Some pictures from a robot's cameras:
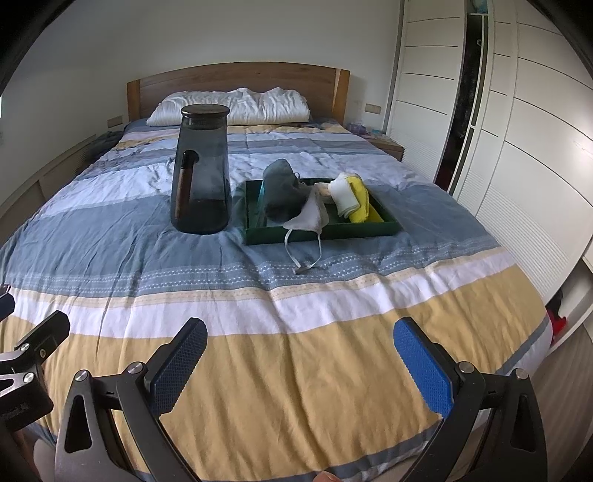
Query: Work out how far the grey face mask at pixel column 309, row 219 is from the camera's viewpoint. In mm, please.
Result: ~391 mm
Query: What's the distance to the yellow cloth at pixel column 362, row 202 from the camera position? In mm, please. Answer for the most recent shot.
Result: ~482 mm
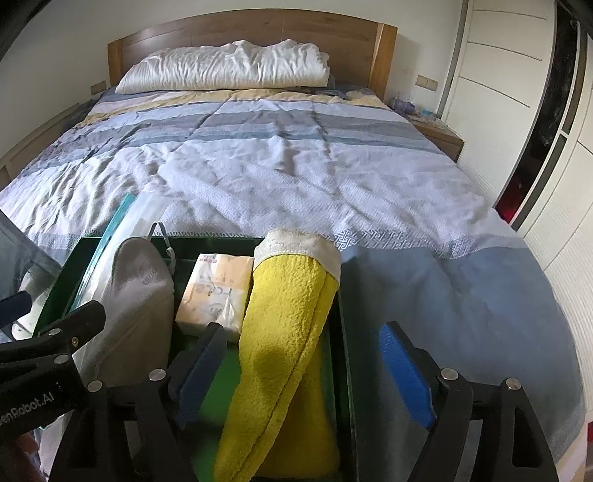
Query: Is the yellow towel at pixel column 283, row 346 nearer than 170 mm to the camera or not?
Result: Yes
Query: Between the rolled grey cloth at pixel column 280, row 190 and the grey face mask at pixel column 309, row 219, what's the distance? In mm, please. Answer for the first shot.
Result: ~93 mm
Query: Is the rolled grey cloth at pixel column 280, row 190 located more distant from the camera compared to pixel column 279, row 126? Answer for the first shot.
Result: No
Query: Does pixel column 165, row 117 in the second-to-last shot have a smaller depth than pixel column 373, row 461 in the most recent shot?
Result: No
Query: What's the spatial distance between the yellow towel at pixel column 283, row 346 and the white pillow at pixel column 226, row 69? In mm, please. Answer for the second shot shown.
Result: ~1090 mm
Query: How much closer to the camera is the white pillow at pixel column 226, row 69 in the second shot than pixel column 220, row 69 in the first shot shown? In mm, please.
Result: 418 mm
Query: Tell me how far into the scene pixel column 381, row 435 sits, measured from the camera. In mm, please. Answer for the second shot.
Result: ~125 mm
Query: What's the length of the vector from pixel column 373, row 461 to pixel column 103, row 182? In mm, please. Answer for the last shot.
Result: ~536 mm
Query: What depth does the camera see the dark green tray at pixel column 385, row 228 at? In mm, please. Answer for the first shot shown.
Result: ~456 mm
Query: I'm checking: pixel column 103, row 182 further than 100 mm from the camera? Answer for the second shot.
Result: Yes
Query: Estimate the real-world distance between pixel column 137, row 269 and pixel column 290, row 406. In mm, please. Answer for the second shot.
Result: ~160 mm
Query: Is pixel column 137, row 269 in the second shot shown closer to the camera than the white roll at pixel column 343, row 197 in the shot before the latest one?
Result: Yes
